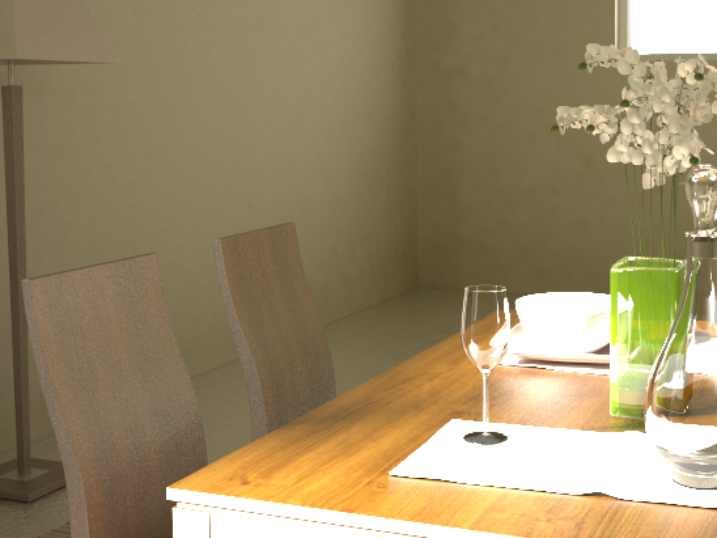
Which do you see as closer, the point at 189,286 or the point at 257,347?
the point at 257,347

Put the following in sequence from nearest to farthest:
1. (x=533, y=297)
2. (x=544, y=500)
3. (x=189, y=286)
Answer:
(x=544, y=500)
(x=533, y=297)
(x=189, y=286)

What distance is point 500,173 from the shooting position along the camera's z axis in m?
7.67

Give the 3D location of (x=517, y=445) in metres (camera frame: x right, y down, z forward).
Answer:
(0.24, 0.26, 1.74)

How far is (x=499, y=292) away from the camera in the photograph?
5.66ft

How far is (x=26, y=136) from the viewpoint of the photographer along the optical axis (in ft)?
14.7

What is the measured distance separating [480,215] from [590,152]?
0.87m

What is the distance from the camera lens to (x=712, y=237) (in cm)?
149

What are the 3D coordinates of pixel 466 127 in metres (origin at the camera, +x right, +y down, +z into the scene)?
(0.73, -0.95, 7.74)

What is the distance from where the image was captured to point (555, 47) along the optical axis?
7.39 meters

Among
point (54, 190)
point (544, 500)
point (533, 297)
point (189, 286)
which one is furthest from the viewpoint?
point (189, 286)

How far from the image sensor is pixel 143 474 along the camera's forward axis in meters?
2.11

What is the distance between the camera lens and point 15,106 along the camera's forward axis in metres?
3.93

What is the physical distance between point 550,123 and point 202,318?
2.96m

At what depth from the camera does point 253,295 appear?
8.44 ft

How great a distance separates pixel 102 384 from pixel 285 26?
14.4ft

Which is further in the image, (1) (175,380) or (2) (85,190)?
(2) (85,190)

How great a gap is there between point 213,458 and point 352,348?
74.7 inches

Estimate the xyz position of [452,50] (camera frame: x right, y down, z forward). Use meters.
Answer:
(0.63, -1.47, 7.70)

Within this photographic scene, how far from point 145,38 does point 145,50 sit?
0.05m

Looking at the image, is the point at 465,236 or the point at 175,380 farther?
the point at 465,236

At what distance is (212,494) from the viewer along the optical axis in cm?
158

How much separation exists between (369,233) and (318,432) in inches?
214
